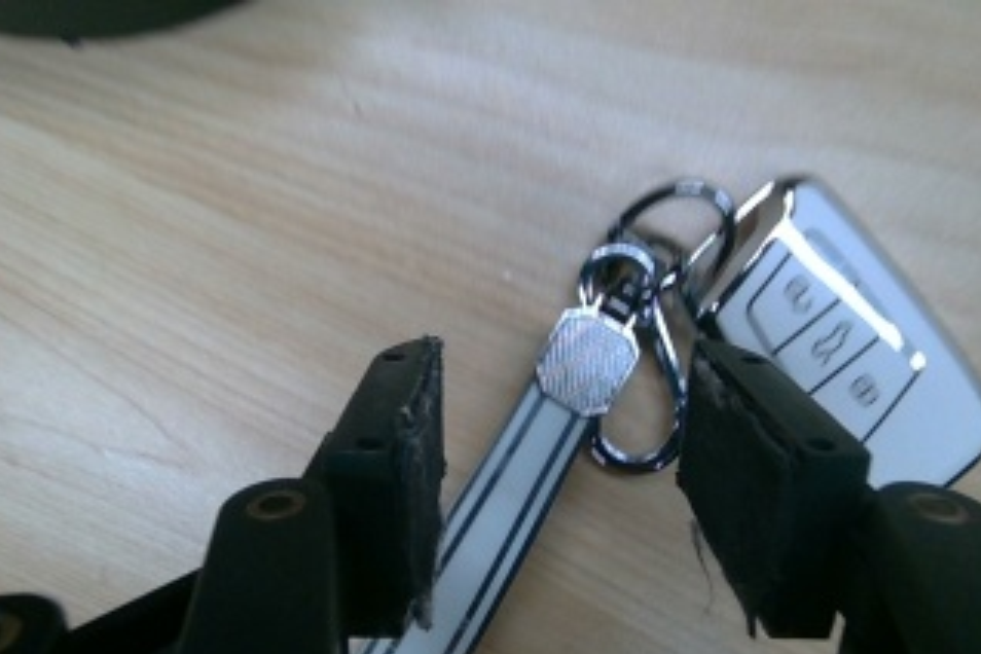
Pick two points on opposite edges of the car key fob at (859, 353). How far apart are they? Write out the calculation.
Actual size ≈ 6.2 cm
Opposite edges: (738, 233), (970, 464)
Size in pixels = √((970 − 738)² + (464 − 233)²) = 327 px
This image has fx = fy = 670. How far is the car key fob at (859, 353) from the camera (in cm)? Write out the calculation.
Depth = focal length × actual size / size in pixels = 670 × 6.2 / 327 = 12.7 cm
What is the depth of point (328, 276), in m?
0.139
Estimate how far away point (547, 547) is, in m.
0.139
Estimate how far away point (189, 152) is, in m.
0.139
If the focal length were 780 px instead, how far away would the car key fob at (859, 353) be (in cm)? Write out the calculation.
Depth = focal length × actual size / size in pixels = 780 × 6.2 / 327 = 14.8 cm
